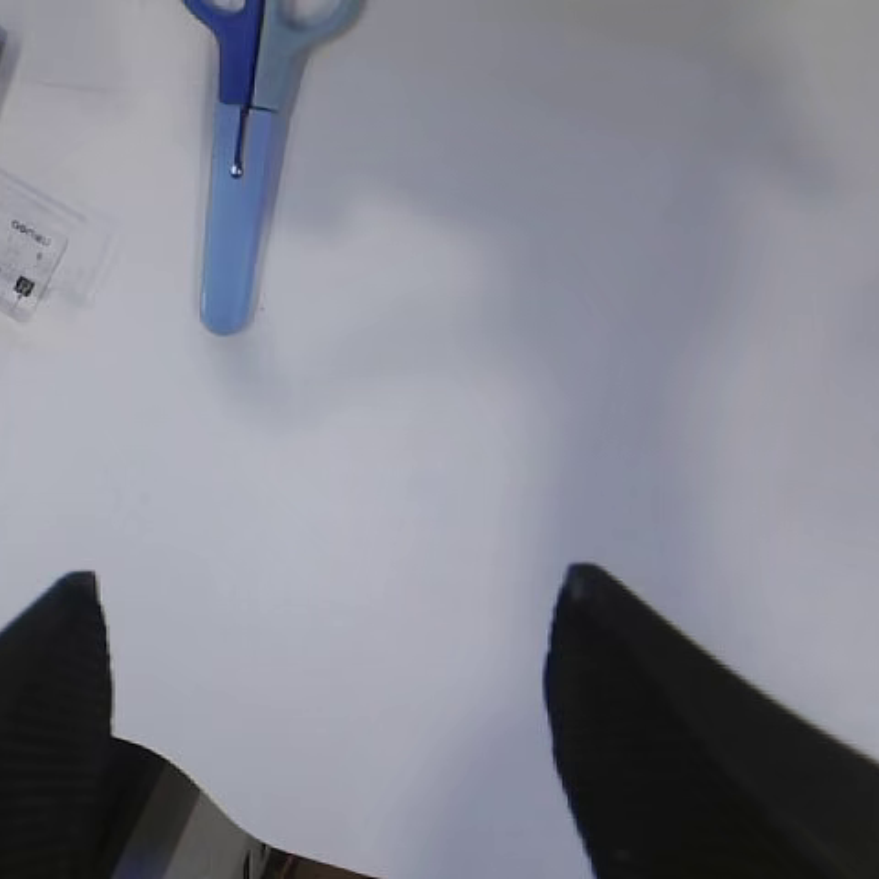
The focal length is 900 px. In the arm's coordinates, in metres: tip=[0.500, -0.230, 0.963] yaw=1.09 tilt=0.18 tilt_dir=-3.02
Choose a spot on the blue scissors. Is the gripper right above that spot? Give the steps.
Blue scissors: pixel (266, 46)
Going straight down, the gripper lands at: (368, 336)
Offset right in the image ≈ -0.031 m
Offset up in the image ≈ 0.085 m
Image right, in the arm's axes = (cos(yaw), sin(yaw)) = (cos(1.09), sin(1.09)) = (0.462, 0.887)
Image up, in the arm's axes = (-sin(yaw), cos(yaw)) = (-0.887, 0.462)
Move = offset right × image right + offset up × image up = -0.031 × (0.462, 0.887) + 0.085 × (-0.887, 0.462) = (-0.090, 0.012) m
Goal = tip + move = (0.500, -0.230) + (-0.090, 0.012) = (0.410, -0.218) m
Length of the move = √((-0.090)² + 0.012²) = 0.091 m
Lined up (within 0.02 m)? 0.091 ≥ 0.02, so no
